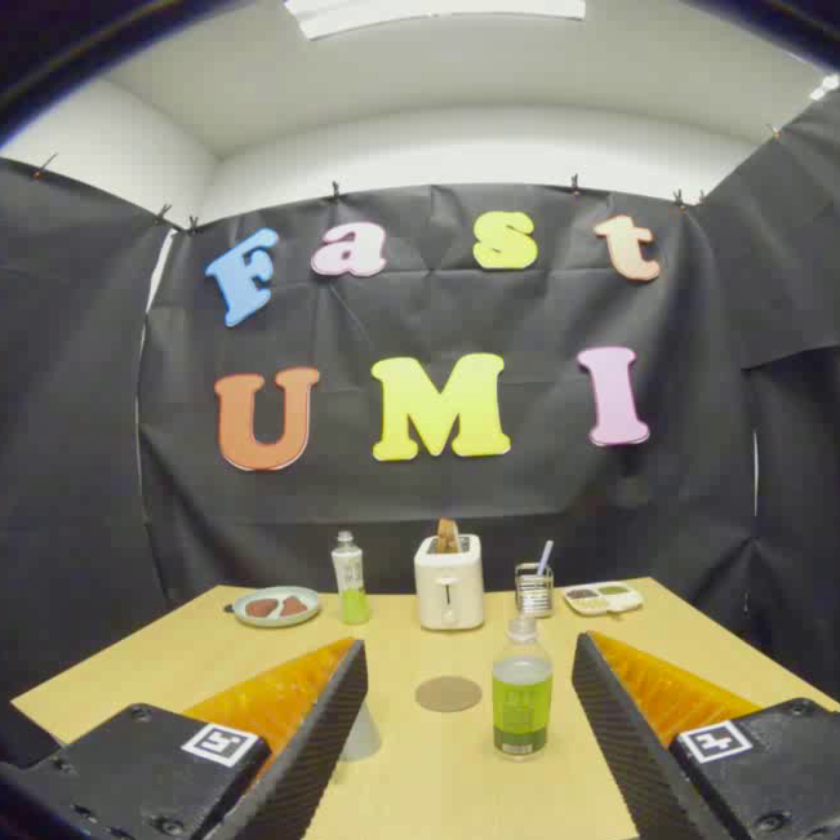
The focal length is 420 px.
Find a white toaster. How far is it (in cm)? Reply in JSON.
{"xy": [449, 583], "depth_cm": 72.4}
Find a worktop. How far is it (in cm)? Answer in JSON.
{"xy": [152, 663], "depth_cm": 46.3}
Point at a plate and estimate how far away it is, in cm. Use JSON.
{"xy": [276, 607], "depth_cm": 77.6}
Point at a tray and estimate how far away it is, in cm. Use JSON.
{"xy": [604, 598], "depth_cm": 79.2}
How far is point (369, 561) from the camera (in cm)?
100.1
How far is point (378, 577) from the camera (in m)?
1.001
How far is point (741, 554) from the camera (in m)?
1.016
